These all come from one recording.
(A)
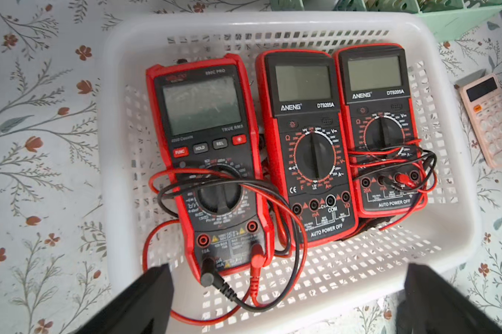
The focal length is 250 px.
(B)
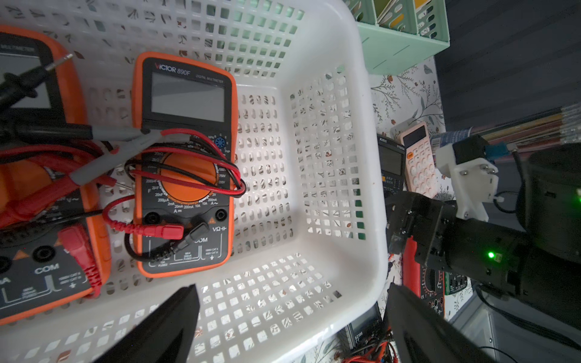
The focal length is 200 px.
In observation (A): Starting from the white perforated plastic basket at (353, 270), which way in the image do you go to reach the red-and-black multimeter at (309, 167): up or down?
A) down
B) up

B

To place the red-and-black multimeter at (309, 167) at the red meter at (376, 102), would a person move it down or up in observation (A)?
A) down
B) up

B

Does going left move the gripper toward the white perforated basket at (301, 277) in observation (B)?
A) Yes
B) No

B

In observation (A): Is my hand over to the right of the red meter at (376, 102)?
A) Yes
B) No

B

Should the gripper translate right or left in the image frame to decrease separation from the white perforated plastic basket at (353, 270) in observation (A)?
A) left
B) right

B

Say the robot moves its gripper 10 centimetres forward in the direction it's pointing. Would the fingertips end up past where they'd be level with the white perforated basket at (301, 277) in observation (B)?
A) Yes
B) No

A

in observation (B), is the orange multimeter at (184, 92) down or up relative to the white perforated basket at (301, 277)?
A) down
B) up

B

